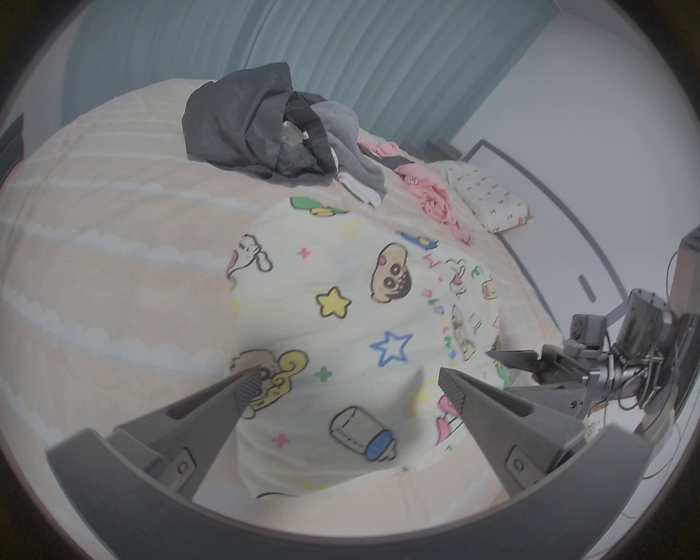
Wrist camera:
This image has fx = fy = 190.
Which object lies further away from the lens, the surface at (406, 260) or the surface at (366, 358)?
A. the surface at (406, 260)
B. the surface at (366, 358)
A
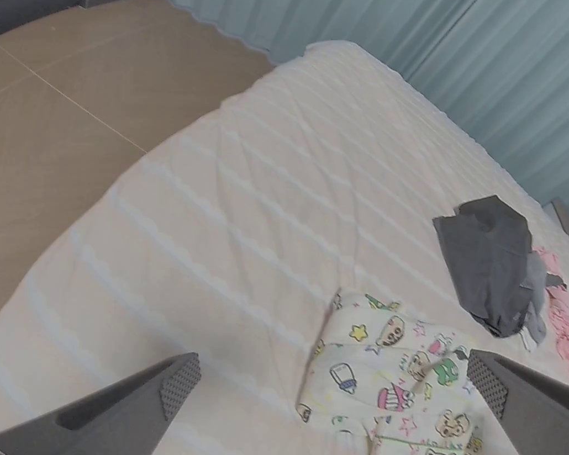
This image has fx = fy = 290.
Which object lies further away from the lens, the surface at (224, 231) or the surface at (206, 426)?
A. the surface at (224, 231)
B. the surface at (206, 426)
A
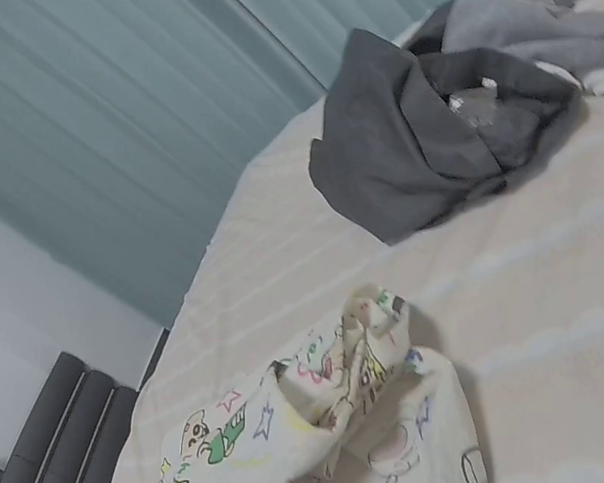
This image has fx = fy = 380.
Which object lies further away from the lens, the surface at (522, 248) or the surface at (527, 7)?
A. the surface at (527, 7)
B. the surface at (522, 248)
A
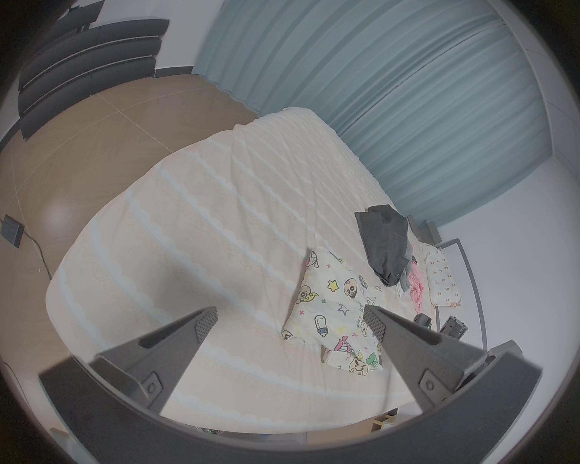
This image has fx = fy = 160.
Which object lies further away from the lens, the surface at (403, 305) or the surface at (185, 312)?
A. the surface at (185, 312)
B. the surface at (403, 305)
B
